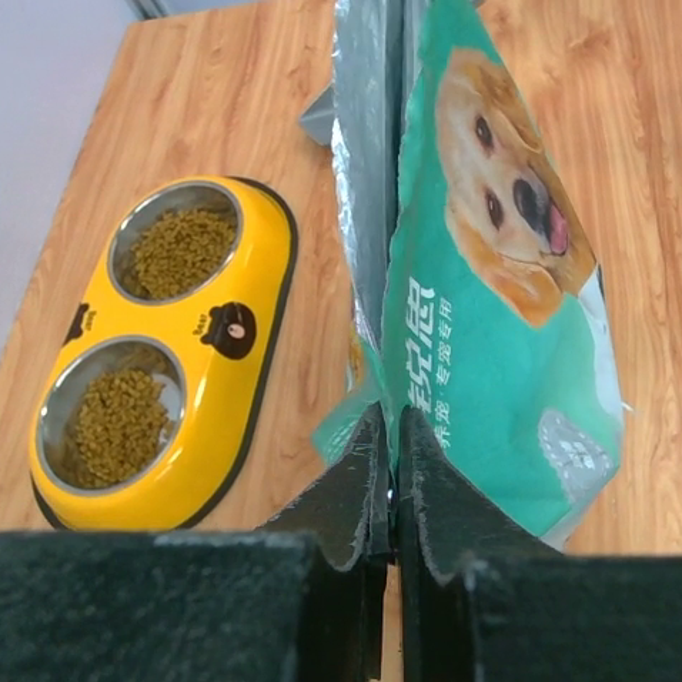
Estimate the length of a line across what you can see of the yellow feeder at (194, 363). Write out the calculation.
Actual span: about 18.7 cm
Endpoints: (68, 332), (264, 380)
Span in the image = sqrt((264 - 68)^2 + (380 - 332)^2) = 202 px
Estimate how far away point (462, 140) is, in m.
0.224
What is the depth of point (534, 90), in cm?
61.3
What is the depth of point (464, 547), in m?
0.072
